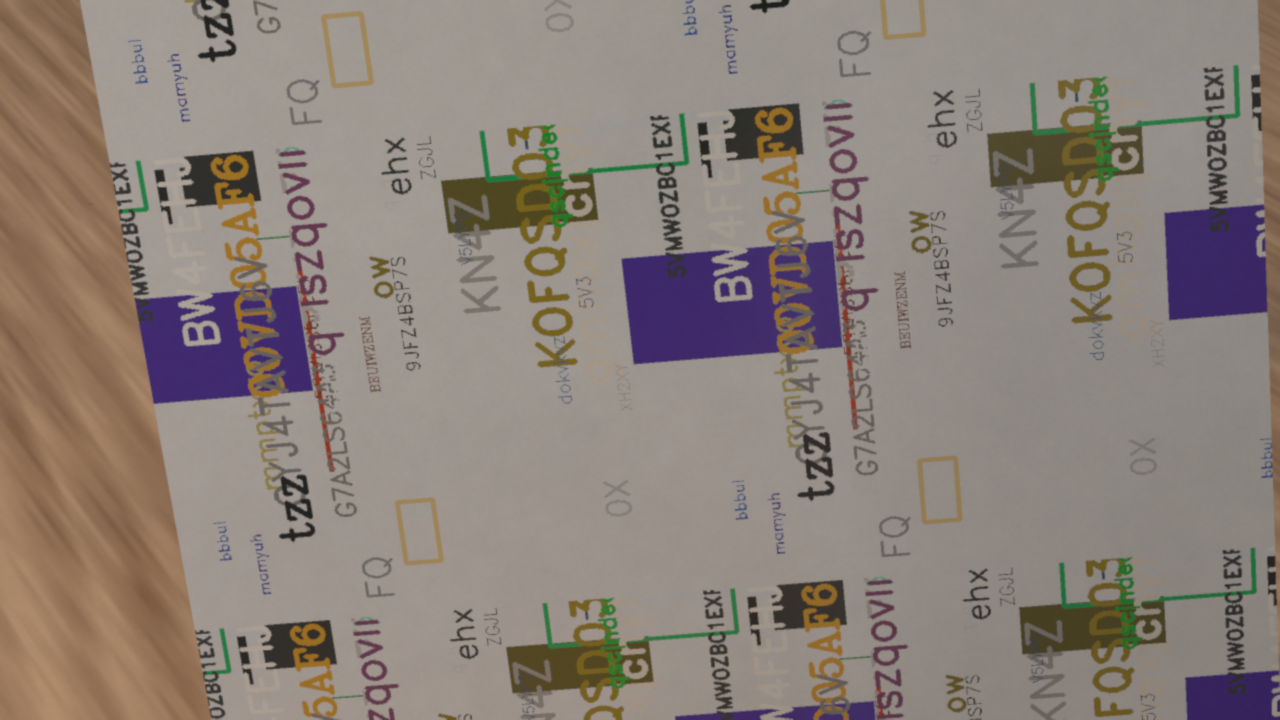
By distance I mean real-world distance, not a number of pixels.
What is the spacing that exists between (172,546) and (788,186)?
1.246 ft

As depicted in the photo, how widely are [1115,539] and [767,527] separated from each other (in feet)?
0.20

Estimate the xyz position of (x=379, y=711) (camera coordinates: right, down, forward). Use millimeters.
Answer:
(-47, 63, 677)

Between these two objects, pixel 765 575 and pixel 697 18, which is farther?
pixel 765 575

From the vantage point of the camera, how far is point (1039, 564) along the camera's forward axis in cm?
66.0

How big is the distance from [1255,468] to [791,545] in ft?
0.27

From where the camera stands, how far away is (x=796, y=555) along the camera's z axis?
2.168 feet

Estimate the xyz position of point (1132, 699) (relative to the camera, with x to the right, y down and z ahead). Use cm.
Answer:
(8.8, 6.1, 67.3)

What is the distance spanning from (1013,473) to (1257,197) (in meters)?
0.07

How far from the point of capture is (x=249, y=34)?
0.62 meters

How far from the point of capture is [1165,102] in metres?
0.62

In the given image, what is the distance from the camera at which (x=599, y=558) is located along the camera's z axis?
2.171ft

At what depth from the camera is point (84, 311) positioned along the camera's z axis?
1.10 meters

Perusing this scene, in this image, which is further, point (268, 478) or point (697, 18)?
point (268, 478)

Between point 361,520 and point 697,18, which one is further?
point 361,520

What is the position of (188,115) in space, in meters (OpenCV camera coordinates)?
(-0.075, -0.041, 0.625)

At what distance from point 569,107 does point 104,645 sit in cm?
34.8

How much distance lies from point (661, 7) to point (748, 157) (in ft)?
0.10

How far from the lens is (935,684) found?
26.46 inches

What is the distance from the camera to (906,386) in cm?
64.5

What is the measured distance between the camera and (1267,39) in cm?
119.5
